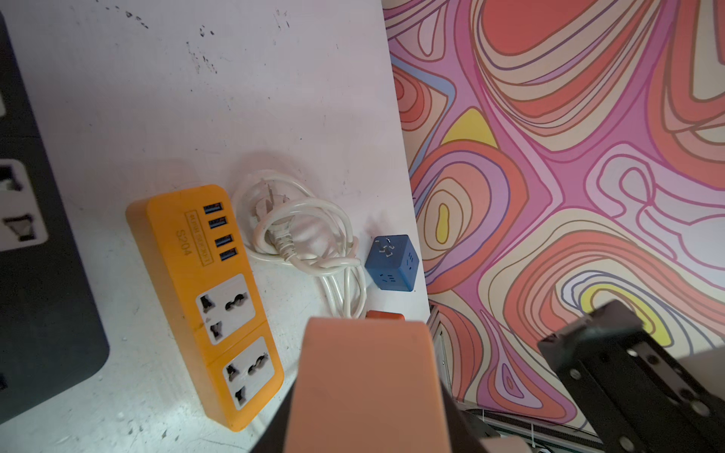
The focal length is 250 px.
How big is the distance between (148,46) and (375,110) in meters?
0.336

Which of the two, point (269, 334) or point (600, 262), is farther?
point (600, 262)

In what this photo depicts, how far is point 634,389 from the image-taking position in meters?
0.177

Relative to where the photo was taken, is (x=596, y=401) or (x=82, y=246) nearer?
(x=82, y=246)

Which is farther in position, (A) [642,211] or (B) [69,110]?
(A) [642,211]

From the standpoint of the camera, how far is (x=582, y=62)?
434 mm

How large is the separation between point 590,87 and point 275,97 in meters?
0.522

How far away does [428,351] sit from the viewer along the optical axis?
2.61 inches

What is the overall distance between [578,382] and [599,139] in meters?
0.435

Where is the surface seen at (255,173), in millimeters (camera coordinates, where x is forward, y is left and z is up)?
(237, 102, 44)

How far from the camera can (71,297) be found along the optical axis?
0.115 meters

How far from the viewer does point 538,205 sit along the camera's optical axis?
0.511 meters

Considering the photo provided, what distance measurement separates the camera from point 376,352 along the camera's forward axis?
68mm

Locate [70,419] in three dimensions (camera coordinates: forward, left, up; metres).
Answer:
(0.132, 0.153, -0.096)

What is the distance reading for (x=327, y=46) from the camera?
0.347 metres

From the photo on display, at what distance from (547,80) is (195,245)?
23.42 inches

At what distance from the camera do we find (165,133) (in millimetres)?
178

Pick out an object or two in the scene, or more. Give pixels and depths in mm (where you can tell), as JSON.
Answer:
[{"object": "blue cube", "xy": [392, 263], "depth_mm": 377}, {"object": "orange strip", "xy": [208, 302], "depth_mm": 167}, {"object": "white cord", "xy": [298, 231]}]
